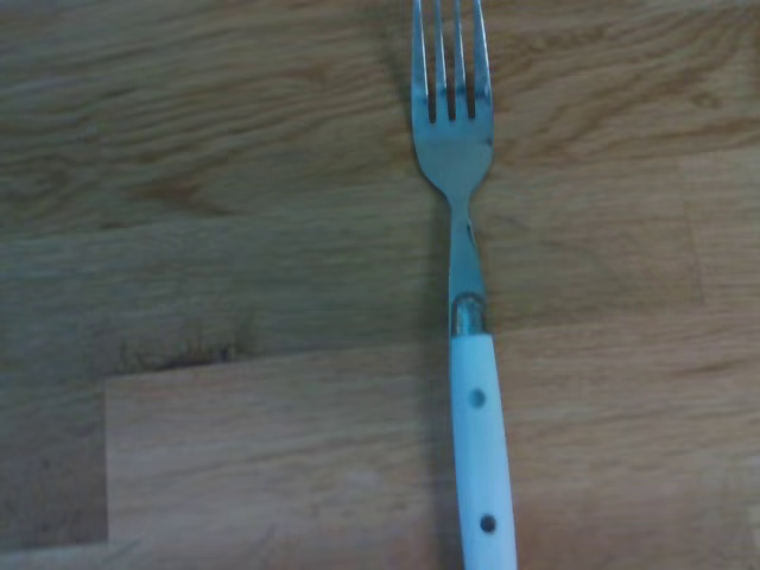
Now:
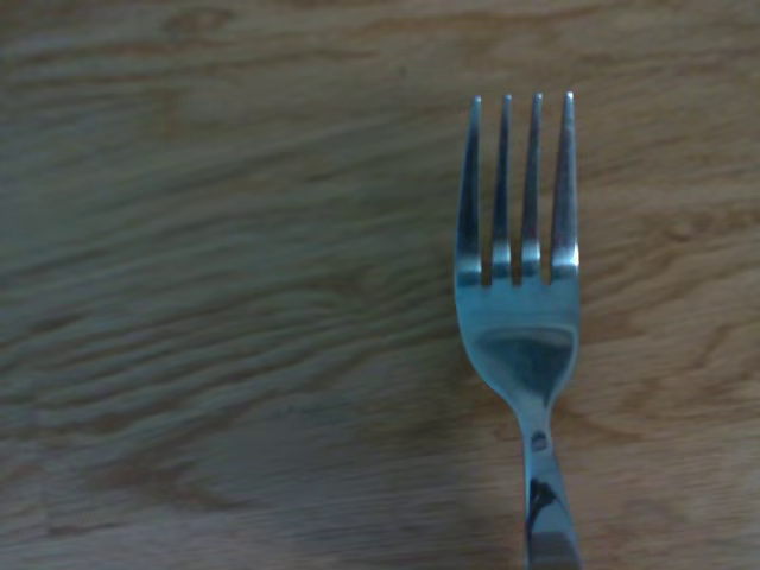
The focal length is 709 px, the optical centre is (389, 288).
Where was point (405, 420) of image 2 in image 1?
[346, 163]
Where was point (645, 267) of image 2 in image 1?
[514, 69]
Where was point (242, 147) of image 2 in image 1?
out of view
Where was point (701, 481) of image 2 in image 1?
[539, 204]
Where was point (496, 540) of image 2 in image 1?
[402, 239]
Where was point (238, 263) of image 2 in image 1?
[240, 58]
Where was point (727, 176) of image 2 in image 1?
[573, 12]
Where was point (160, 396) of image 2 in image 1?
[183, 141]
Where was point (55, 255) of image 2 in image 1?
[117, 50]
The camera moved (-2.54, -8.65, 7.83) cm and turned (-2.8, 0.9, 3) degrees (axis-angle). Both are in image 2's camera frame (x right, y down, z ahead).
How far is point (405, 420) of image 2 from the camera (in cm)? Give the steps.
Same point in image 1: (346, 163)
Lens distortion: small
Corrected for the turn = (346, 163) rotated by (2.8, -0.9, -3) degrees = (327, 130)
Shift in y = 130 − 420 = -290 px
Pixels from centre = 130 − 288 = -158 px
Depth = (focal length × move down − pixels from centre × move ahead) / shift = (709 × (-8.65) − (-158) × 7.83) / (-290) = (-6132.85 − (-1237.14)) / (-290) = -4895.71 / (-290) = 16.9 cm
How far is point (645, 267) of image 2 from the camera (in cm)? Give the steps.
Same point in image 1: (514, 69)
Lens distortion: small
Corrected for the turn = (514, 69) rotated by (2.8, -0.9, -3) degrees = (492, 25)
Shift in y = 25 − 267 = -242 px
Pixels from centre = 25 − 288 = -263 px
Depth = (focal length × move down − pixels from centre × move ahead) / shift = (709 × (-8.65) − (-263) × 7.83) / (-242) = (-6132.85 − (-2059.29)) / (-242) = -4073.56 / (-242) = 16.8 cm
